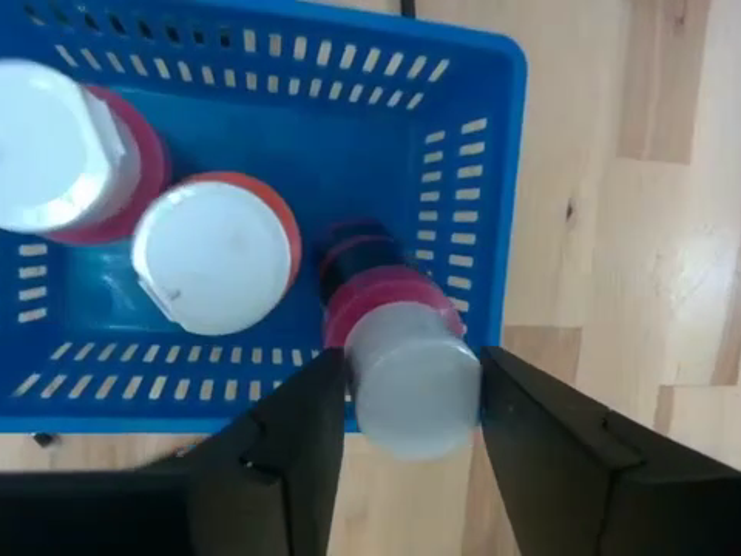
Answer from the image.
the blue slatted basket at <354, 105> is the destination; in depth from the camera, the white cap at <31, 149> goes farther
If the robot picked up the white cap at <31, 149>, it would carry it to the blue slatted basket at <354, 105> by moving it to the right in the frame.
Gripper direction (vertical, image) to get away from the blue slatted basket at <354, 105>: down.
